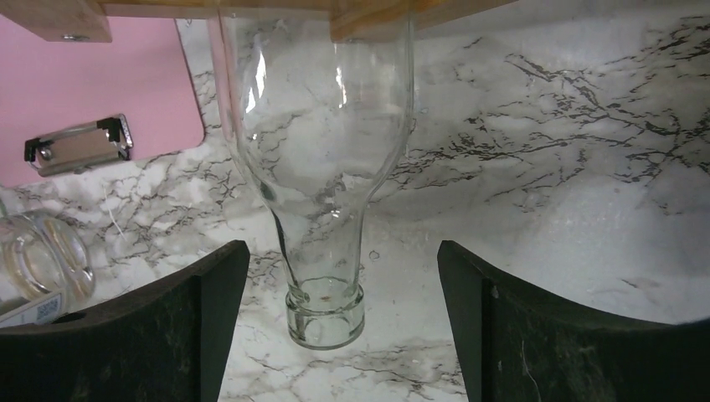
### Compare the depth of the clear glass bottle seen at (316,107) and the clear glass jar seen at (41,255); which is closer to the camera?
the clear glass bottle

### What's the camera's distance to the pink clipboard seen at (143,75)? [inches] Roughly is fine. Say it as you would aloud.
nine inches

